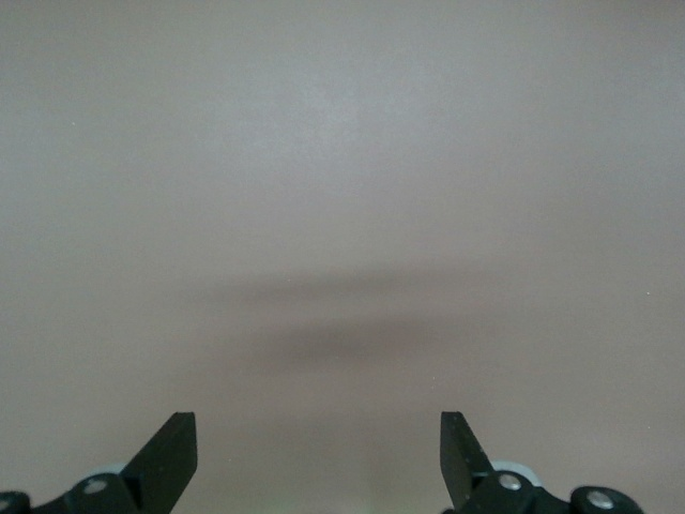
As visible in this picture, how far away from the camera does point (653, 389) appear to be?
63.6 cm

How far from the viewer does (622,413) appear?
25.35 inches

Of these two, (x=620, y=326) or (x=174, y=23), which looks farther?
(x=620, y=326)

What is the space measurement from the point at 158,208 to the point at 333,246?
0.247 m

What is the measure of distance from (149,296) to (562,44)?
65.9 centimetres

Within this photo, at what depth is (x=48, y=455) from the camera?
0.644 metres

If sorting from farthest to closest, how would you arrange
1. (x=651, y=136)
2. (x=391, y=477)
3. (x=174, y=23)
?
(x=391, y=477), (x=651, y=136), (x=174, y=23)

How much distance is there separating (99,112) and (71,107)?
0.036m

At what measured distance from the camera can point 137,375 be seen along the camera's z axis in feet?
2.034

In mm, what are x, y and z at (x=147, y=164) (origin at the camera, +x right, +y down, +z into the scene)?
(-269, -132, 559)

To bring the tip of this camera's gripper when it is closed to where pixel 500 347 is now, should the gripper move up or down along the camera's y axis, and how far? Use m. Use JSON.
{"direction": "down", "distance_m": 0.066}

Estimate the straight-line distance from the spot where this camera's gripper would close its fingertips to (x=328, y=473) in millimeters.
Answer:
566

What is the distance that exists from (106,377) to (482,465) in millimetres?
655

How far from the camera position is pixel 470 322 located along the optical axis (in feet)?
2.005

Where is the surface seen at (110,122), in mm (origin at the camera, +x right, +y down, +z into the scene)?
(-313, -185, 548)

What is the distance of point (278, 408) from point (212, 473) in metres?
0.158

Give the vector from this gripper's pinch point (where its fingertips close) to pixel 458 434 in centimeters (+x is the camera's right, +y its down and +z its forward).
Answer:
(4.5, -0.8, -3.6)

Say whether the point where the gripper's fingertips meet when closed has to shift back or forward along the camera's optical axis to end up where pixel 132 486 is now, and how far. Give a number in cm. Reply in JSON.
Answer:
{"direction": "back", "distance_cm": 5.1}

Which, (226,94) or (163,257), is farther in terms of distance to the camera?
(163,257)

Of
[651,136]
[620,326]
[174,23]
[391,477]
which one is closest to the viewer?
[174,23]

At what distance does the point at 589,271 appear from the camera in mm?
598

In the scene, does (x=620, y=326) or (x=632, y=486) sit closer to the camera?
(x=620, y=326)

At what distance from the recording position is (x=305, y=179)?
56.6 centimetres

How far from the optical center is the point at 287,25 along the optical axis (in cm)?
52.7

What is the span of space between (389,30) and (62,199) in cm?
49.5

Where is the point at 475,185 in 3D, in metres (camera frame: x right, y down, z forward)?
(0.179, -0.105, 0.571)

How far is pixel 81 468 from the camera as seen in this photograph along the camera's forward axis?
65.0 cm
